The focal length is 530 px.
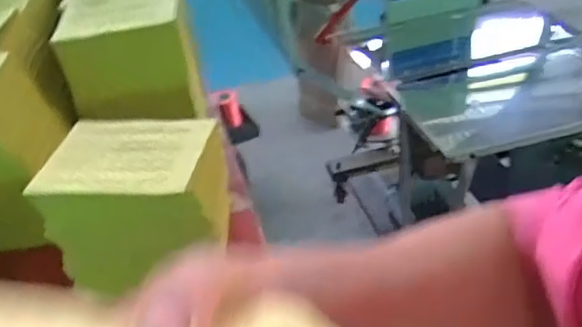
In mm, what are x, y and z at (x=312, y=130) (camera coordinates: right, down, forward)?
(84, -132, 2118)

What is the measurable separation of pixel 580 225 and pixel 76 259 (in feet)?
1.513

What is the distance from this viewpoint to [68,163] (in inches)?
20.48

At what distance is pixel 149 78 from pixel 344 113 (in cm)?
80.3

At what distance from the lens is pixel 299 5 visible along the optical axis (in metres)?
2.067

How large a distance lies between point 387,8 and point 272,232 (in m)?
0.879

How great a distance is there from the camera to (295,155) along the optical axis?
207.8cm

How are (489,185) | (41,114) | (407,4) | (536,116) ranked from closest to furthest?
(41,114)
(489,185)
(407,4)
(536,116)

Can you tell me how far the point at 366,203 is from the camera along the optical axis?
147.7 cm

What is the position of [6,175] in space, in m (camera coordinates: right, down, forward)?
(-0.315, 0.014, 0.589)

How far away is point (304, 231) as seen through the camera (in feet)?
6.328

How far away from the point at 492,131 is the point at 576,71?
0.304 metres

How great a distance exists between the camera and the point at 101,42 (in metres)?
0.659

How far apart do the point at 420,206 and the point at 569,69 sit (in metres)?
0.652

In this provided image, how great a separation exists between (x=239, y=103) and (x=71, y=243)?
57.09 inches

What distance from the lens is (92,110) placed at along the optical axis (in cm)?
72.2

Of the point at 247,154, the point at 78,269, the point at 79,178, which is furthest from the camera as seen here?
the point at 247,154

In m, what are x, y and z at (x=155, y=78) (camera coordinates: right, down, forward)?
(-0.179, -0.112, 0.703)

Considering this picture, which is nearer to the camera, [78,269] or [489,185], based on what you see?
[78,269]

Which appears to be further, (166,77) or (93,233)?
(166,77)

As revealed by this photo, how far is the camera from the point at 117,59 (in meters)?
0.678

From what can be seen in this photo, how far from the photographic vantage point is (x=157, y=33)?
64.9 centimetres

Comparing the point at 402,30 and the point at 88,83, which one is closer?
the point at 88,83
